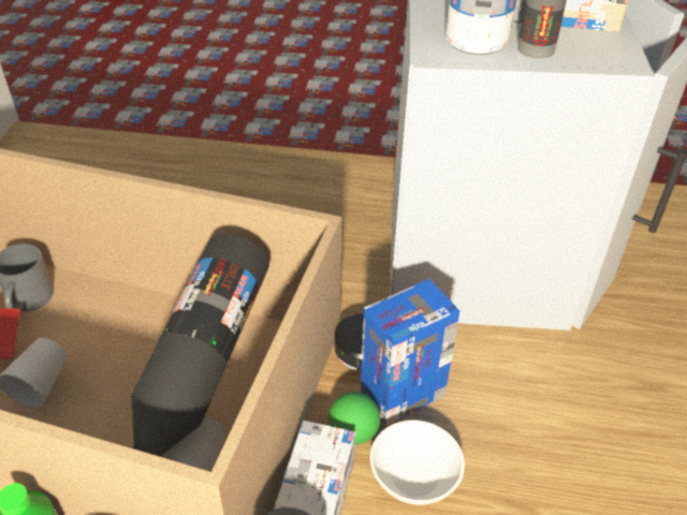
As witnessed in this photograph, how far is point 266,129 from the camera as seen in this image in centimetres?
257.0

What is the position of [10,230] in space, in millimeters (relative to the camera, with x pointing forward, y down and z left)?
(1173, -43, 526)

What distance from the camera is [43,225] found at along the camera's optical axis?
3.745 feet

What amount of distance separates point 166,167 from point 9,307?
17.15 inches

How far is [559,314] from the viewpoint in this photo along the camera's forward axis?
1109 millimetres

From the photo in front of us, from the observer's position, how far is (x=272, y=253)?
1.04 metres

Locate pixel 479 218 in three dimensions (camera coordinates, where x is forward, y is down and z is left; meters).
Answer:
(0.994, -0.051, -0.177)

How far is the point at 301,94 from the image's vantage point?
8.957 feet

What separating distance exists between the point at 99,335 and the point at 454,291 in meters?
0.52

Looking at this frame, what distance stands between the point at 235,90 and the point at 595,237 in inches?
77.80

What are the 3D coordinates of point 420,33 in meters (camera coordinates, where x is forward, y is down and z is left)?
(0.909, -0.268, -0.092)

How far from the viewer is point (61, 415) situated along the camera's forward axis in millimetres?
1000

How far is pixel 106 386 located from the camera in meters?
1.04

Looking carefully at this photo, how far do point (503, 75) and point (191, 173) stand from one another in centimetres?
71.4

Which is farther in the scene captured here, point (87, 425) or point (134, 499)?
point (87, 425)

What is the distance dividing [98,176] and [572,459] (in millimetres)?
732

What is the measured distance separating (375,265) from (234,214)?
30.1cm

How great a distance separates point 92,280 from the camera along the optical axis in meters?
1.18

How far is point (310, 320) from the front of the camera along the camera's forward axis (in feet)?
3.02
